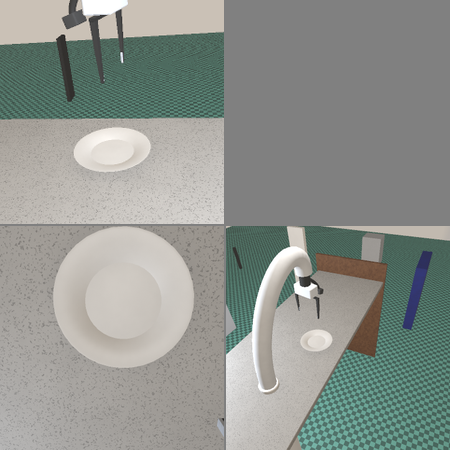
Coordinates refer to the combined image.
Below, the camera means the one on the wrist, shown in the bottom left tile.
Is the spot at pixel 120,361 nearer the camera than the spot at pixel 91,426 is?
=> Yes
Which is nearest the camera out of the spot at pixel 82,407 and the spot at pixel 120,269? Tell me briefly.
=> The spot at pixel 120,269, by the look of it.
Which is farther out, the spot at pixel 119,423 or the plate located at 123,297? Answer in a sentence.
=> The spot at pixel 119,423, it's more distant.
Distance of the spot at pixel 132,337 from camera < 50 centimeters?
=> Yes
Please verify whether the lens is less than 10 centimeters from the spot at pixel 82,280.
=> No
